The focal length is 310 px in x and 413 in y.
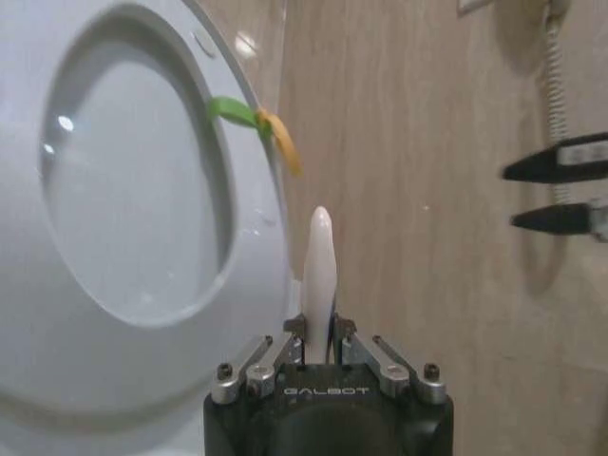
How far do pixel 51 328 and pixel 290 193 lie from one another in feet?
2.397

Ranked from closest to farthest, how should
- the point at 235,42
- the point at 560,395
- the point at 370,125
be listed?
the point at 560,395 < the point at 370,125 < the point at 235,42

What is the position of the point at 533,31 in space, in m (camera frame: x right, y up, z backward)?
(0.428, 0.286, -0.579)

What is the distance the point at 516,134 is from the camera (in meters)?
0.578

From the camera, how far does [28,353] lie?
0.251 metres

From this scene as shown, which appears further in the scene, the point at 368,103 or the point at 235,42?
the point at 235,42

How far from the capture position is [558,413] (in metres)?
0.486

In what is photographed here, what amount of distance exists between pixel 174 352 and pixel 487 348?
0.527 metres

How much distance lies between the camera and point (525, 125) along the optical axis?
0.570m

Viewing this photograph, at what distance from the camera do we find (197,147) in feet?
1.518

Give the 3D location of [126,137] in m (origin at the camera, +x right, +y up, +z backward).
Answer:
(-0.233, 0.093, -0.398)

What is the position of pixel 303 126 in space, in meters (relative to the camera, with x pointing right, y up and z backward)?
(-0.011, 0.247, -0.957)

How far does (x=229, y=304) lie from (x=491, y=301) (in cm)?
47.3

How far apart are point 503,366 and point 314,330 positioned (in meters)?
0.505

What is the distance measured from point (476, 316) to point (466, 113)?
0.313m

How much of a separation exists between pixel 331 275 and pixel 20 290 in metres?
0.250

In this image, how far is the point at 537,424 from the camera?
500 mm

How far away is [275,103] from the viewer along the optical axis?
1.046 m

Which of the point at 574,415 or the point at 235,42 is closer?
the point at 574,415

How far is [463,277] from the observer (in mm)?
603

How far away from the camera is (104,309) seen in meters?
0.286

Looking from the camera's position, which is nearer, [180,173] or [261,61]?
[180,173]

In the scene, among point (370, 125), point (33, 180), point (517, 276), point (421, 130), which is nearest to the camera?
point (33, 180)
